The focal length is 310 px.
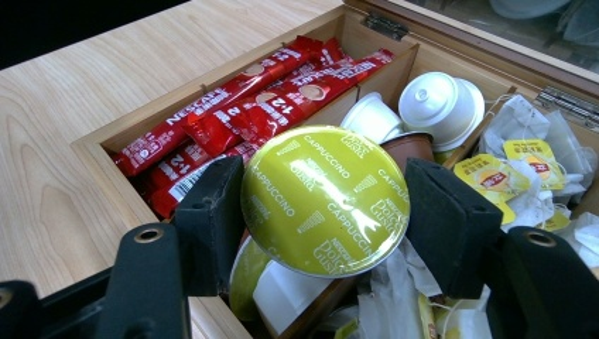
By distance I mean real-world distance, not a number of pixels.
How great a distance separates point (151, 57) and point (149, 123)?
197mm

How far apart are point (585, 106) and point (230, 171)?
205 millimetres

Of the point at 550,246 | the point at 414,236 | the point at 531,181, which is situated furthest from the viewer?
the point at 531,181

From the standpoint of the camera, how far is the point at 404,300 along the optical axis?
115mm

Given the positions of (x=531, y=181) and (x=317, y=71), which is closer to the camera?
(x=531, y=181)

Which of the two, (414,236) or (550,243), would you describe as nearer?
(550,243)

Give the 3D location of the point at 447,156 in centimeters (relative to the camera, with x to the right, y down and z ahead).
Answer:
(9.6, -0.8, 19.8)

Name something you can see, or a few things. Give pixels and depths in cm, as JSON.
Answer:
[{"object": "green-lidded cappuccino capsule", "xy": [325, 202], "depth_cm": 7.9}]

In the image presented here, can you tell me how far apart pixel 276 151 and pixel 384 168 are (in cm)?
3.1

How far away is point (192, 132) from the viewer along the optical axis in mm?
162

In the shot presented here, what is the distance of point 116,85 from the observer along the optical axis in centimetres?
30.5

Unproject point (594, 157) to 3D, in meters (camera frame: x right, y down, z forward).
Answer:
(0.167, -0.007, 0.173)

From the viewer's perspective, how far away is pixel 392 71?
0.212m

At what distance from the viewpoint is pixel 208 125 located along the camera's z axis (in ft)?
0.538

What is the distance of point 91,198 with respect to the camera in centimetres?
22.8

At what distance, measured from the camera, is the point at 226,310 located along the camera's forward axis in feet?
0.371

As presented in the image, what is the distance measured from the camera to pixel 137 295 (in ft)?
0.164

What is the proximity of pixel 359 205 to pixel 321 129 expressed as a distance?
1.09 inches
